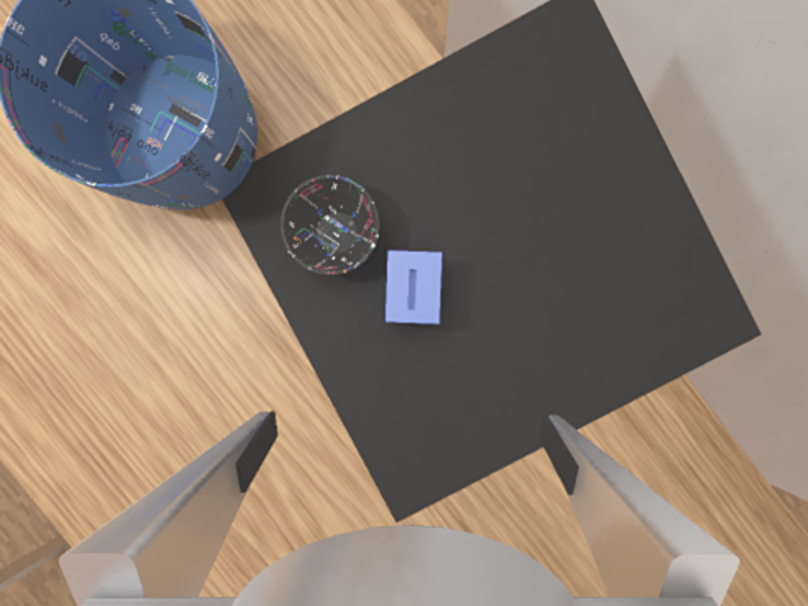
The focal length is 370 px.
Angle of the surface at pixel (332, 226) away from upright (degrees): 90
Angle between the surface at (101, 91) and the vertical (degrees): 13
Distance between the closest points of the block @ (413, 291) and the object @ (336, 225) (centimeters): 1.4
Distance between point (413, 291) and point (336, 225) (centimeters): 10.6
